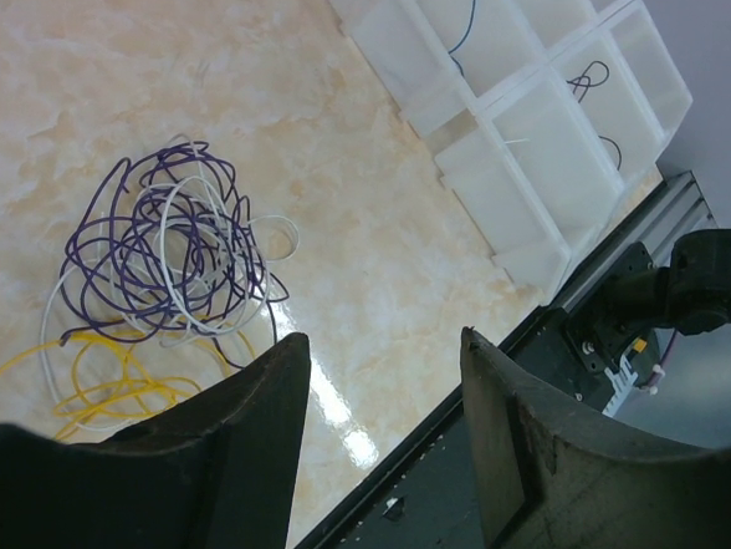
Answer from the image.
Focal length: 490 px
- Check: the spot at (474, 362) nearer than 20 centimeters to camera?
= Yes.
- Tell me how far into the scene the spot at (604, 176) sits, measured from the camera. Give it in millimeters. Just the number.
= 453
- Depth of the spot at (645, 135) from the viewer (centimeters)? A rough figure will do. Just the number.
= 52
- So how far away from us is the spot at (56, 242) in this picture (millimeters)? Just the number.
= 289
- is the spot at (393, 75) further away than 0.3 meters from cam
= Yes.
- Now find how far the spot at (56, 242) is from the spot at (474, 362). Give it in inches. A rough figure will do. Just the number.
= 11
